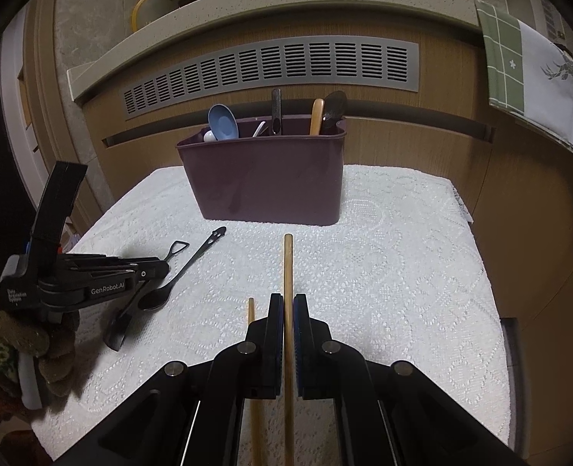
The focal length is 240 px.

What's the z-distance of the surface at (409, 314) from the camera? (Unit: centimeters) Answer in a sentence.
Seen from the camera, the surface at (409, 314) lies at a depth of 16.6 cm.
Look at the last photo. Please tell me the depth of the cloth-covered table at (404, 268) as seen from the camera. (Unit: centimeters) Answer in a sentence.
Looking through the camera, the cloth-covered table at (404, 268) is about 20.3 cm away.
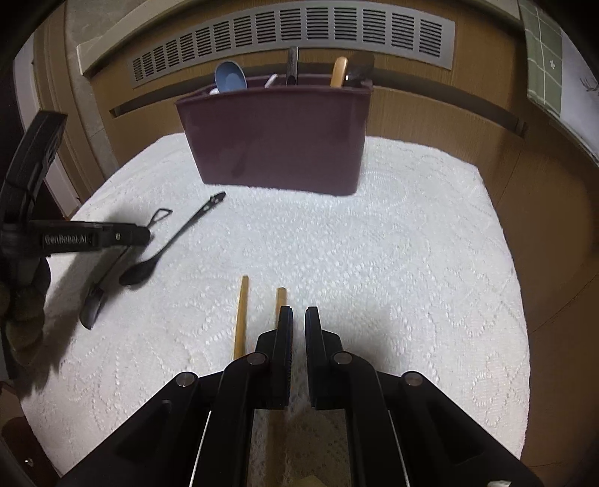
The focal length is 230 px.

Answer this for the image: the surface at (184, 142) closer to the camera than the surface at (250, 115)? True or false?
false
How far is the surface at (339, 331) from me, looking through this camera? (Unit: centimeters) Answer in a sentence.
The z-distance from the camera to the surface at (339, 331) is 13.3 cm.
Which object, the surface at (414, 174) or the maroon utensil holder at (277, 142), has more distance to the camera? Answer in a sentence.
Of the surface at (414, 174) and the maroon utensil holder at (277, 142), the more remote from the camera is the surface at (414, 174).
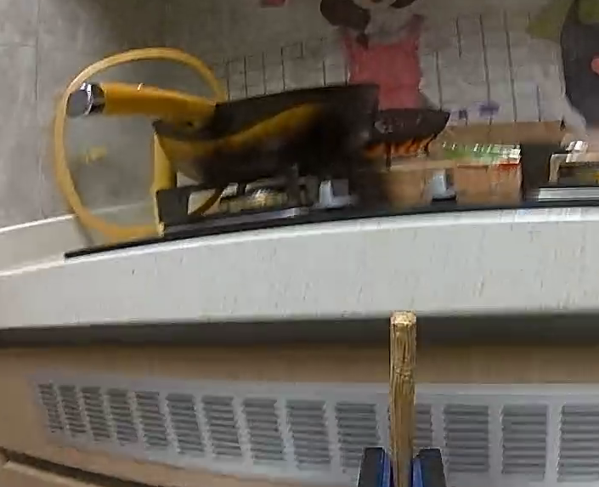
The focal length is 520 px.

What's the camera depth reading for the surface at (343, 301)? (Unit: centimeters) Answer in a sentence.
From the viewpoint of this photo, the surface at (343, 301) is 30.5 cm away.
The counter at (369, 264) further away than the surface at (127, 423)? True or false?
false
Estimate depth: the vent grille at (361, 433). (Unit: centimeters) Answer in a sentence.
The camera is separated from the vent grille at (361, 433) by 33.8 cm.
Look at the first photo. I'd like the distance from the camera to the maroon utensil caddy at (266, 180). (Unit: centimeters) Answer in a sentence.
The camera's distance to the maroon utensil caddy at (266, 180) comes out to 23.9 cm.
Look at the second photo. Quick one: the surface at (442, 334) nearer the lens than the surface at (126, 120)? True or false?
true
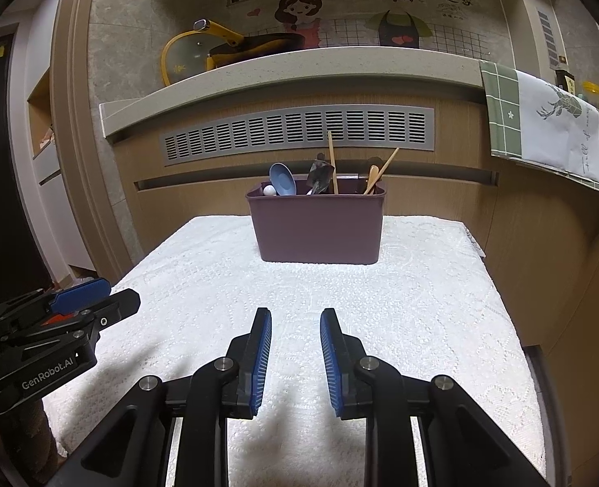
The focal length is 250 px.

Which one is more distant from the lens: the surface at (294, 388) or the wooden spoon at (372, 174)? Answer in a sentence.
Between the surface at (294, 388) and the wooden spoon at (372, 174), the one lying at greater depth is the wooden spoon at (372, 174).
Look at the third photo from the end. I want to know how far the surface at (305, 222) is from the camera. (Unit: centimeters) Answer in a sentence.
The surface at (305, 222) sits 19.4 cm from the camera.
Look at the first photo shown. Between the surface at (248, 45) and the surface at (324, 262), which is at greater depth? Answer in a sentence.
In terms of distance to the camera, between the surface at (248, 45) and the surface at (324, 262) the larger belongs to the surface at (248, 45).
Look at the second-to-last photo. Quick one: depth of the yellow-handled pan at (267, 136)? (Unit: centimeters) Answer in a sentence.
The yellow-handled pan at (267, 136) appears at a camera distance of 59.1 cm.
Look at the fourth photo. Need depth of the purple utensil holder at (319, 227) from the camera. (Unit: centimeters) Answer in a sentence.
The range from the camera to the purple utensil holder at (319, 227) is 33.4 cm.
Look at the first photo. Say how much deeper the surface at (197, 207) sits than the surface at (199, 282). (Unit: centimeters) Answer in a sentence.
The surface at (197, 207) is farther from the camera than the surface at (199, 282) by 10.5 cm.
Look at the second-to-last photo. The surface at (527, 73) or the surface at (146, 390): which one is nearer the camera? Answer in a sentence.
Between the surface at (527, 73) and the surface at (146, 390), the one closer to the camera is the surface at (146, 390).
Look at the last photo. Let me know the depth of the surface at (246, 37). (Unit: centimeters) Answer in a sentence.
The camera depth at the surface at (246, 37) is 49.5 cm.
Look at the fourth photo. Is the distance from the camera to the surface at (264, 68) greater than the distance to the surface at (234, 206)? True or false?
false
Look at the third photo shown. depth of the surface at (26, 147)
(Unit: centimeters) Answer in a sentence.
The z-distance from the camera to the surface at (26, 147) is 73.1 cm.
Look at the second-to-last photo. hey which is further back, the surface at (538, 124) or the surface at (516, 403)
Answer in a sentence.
Of the surface at (538, 124) and the surface at (516, 403), the camera is farther from the surface at (538, 124).
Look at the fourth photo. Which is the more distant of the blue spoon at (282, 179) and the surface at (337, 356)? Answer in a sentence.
Between the blue spoon at (282, 179) and the surface at (337, 356), the more distant from the lens is the blue spoon at (282, 179).
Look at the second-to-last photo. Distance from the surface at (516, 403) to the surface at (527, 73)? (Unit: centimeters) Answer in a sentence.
distance from the surface at (527, 73) to the surface at (516, 403) is roughly 65.2 cm
